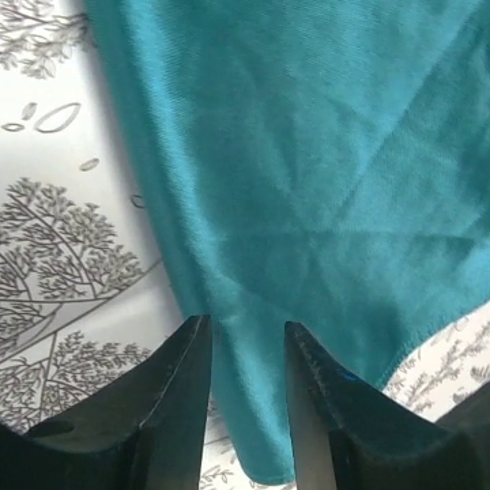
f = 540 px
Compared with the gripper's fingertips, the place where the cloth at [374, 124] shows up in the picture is higher.
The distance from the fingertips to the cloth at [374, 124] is 82 mm.
